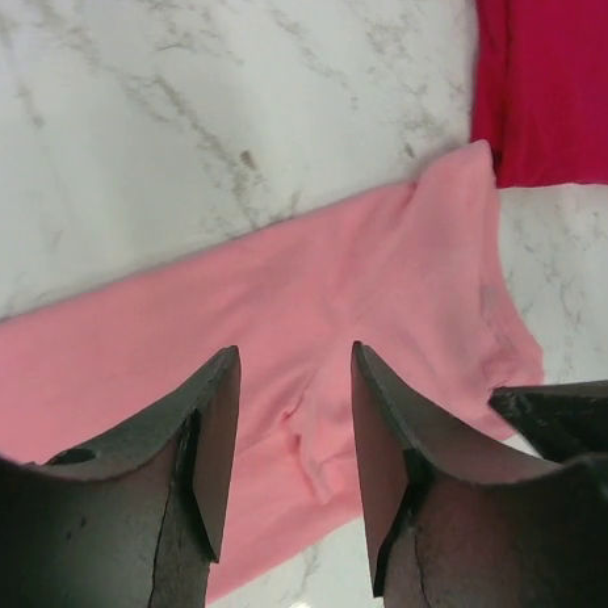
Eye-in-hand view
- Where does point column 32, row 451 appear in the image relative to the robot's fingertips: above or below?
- below
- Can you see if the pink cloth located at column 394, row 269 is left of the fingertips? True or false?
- false
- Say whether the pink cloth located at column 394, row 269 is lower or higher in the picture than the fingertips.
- higher
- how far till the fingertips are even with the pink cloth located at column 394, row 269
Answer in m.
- 0.172 m
